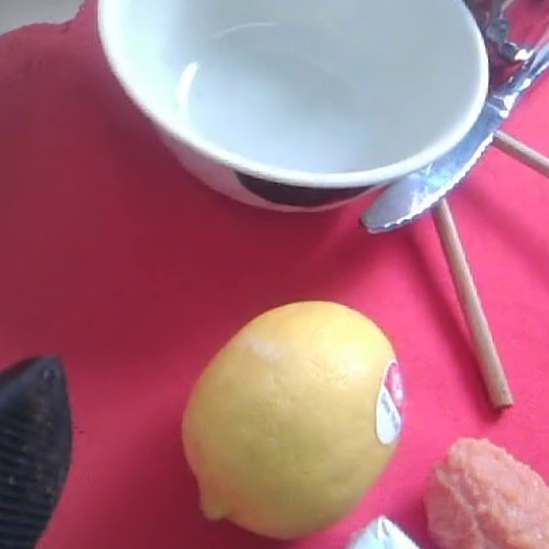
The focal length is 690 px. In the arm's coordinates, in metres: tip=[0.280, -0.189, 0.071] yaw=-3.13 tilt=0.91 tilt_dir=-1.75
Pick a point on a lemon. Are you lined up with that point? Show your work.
Lemon: at (292, 420)
Where the gripper would land if lowered straight down: (306, 466)
Gap right in the picture ≈ -0.005 m
Gap up in the picture ≈ 0.009 m
Picture right, in the arm's axes = (cos(yaw), sin(yaw)) = (cos(-3.13), sin(-3.13)) = (-1.000, -0.012)
Picture up, in the arm's axes = (-sin(yaw), cos(yaw)) = (0.012, -1.000)
Move = gap right × picture right + gap up × picture up = -0.005 × (-1.000, -0.012) + 0.009 × (0.012, -1.000) = (0.005, -0.009) m
New position = tip + move = (0.280, -0.189) + (0.005, -0.009) = (0.285, -0.198) m
Length of the move = √(0.005² + (-0.009)²) = 0.010 m
Lined up (within 0.02 m)? 0.010 < 0.02, so yes
